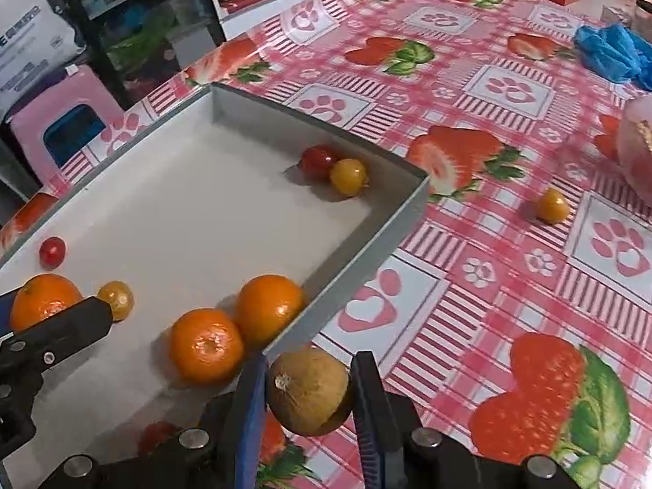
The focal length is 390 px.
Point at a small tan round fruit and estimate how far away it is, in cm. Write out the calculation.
Pixel: (308, 384)
Edges: (302, 348), (313, 436)
Apparent size = √((313 - 302)² + (436 - 348)²) = 89 px
Physical size ≈ 2.5 cm
Depth = focal length · physical size / apparent size = 390 · 2.5 / 89 = 11.0 cm
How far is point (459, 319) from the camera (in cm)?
19.1
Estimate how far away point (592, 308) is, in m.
0.176
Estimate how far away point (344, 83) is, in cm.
32.9
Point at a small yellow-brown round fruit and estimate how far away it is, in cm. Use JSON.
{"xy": [114, 293], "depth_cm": 21.0}
